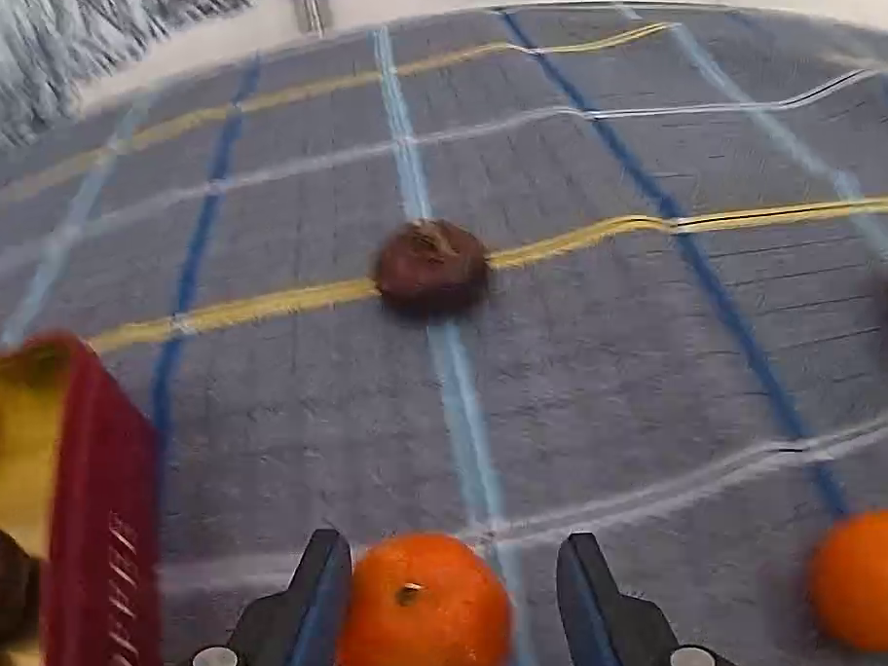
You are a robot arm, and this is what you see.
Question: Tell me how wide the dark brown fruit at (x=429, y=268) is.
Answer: 3.8 centimetres

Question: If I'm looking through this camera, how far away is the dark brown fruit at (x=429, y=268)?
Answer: 19.3 centimetres

